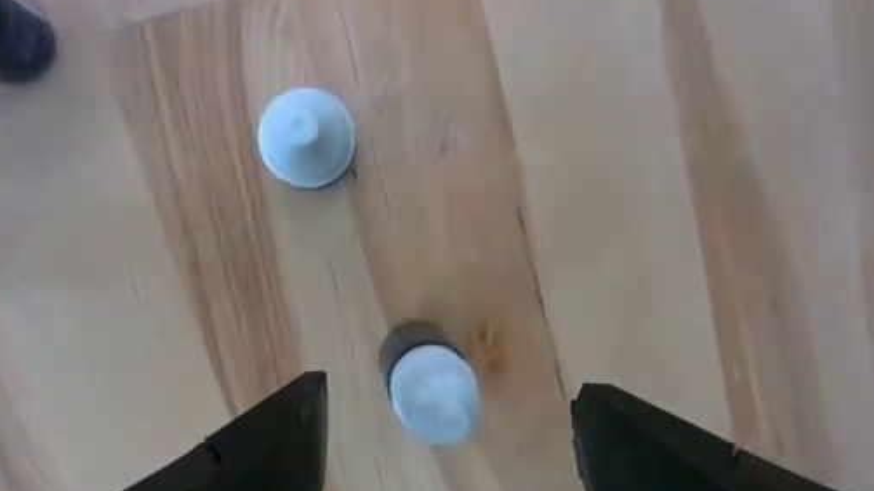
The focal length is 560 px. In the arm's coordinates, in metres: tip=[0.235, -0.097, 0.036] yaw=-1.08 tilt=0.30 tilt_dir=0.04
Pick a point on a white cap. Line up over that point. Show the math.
White cap: at (433, 396)
Where the gripper would land: (458, 399)
Error right in the image ≈ -0.006 m
Error up in the image ≈ 0.002 m
Image right, in the arm's axes = (cos(yaw), sin(yaw)) = (cos(-1.08), sin(-1.08)) = (0.471, -0.882)
Image up, in the arm's axes = (-sin(yaw), cos(yaw)) = (0.882, 0.471)
Move = error right × image right + error up × image up = -0.006 × (0.471, -0.882) + 0.002 × (0.882, 0.471) = (-0.001, 0.006) m
Goal = tip + move = (0.235, -0.097) + (-0.001, 0.006) = (0.234, -0.091) m
Distance to move = √((-0.001)² + 0.006²) = 0.006 m
Lined up already (within 0.02 m)? 0.006 < 0.02, so yes
